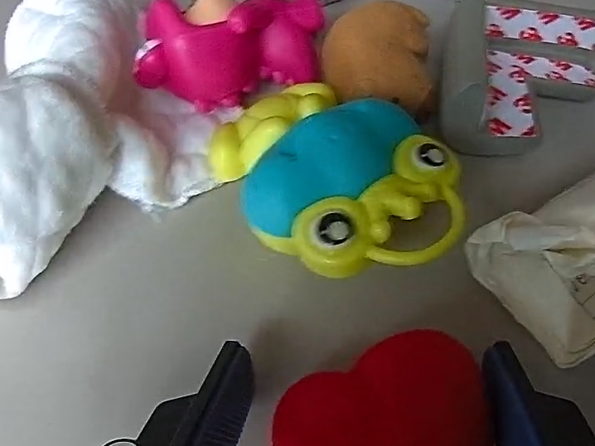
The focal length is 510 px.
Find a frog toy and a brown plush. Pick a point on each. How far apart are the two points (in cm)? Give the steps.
Frog toy: at (332, 174), depth ≈ 12.2 cm
Brown plush: at (374, 50), depth ≈ 15.2 cm
Offset across the image ≈ 4.5 cm
Depth offset = 15.2 − 12.2 = 3.0 cm
Straight-line distance = √(offset across the image² + depth offset²) = √(4.5² + 3.0²) = 5.4 cm
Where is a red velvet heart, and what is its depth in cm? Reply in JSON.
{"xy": [388, 443], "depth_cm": 9.4}
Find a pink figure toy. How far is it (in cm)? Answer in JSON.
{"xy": [212, 55], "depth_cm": 14.5}
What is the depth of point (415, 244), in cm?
14.2
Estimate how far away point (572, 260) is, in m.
0.116
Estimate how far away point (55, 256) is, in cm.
13.6
